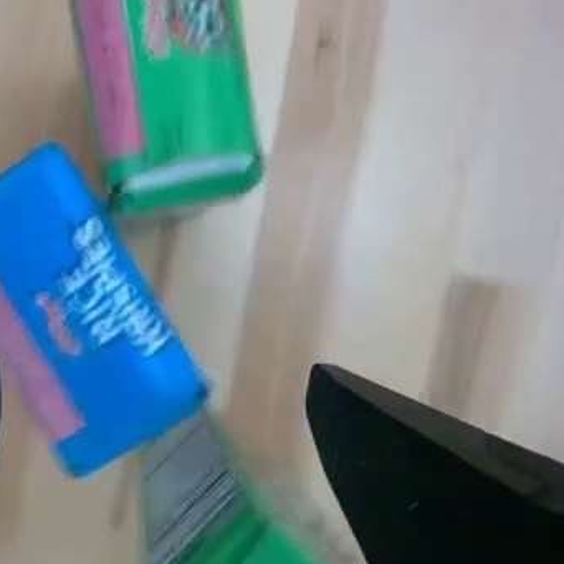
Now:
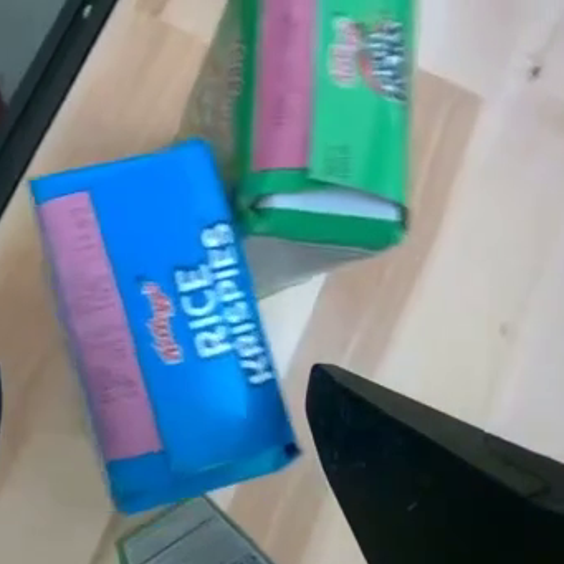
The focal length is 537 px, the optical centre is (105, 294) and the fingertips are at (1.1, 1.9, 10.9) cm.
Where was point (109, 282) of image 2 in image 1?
[6, 304]
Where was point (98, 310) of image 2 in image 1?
[6, 329]
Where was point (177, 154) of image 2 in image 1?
[34, 166]
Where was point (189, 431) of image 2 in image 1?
[106, 408]
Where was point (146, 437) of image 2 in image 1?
[71, 420]
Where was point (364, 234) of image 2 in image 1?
[226, 186]
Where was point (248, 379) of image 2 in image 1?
[143, 353]
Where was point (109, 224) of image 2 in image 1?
out of view
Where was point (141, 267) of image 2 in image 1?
[30, 281]
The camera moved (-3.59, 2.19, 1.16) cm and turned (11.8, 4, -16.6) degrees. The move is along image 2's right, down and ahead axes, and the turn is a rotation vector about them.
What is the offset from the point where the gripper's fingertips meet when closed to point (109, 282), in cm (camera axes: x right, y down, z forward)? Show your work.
In image 1: (6, 304)
Lens distortion: small
Corrected for the turn = (6, 304) rotated by (-11.8, -4, 16.6) degrees = (-50, 380)
Parallax in x = -50 - 109 = -159 px
Pixels from centre = -50 - 105 = -155 px
Depth = (focal length · move right - pixels from centre · move ahead) / parallax = (537 · (-3.59) - (-155) · 1.16) / (-159) = (-1927.83 - (-179.8)) / (-159) = -1748.03 / (-159) = 11.0 cm
Right of the camera = (x - centre x) · depth / focal length = (109 - 105) · 11.0 / 537 = 0.1 cm
Down from the camera = (y - centre y) · depth / focal length = (282 - 294) · 11.0 / 537 = -0.2 cm
Offset = (right, down, depth) - fingertips = (0.1, -0.2, 11.0) - (1.1, 1.9, 10.9) = (-1.0, -2.1, 0.1) cm
If I closed now, would that point be between the fingertips? no
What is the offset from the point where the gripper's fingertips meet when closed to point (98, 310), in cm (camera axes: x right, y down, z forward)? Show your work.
In image 1: (6, 329)
Lens distortion: small
Corrected for the turn = (6, 329) rotated by (-11.8, -4, 16.6) degrees = (-59, 406)
Parallax in x = -59 - 98 = -157 px
Pixels from centre = -59 - 105 = -164 px
Depth = (focal length · move right - pixels from centre · move ahead) / parallax = (537 · (-3.59) - (-164) · 1.16) / (-157) = (-1927.83 - (-190.24)) / (-157) = -1737.59 / (-157) = 11.1 cm
Right of the camera = (x - centre x) · depth / focal length = (98 - 105) · 11.1 / 537 = -0.1 cm
Down from the camera = (y - centre y) · depth / focal length = (310 - 294) · 11.1 / 537 = 0.3 cm
Offset = (right, down, depth) - fingertips = (-0.1, 0.3, 11.1) - (1.1, 1.9, 10.9) = (-1.2, -1.6, 0.2) cm
If I closed now, would that point be between the fingertips? maybe
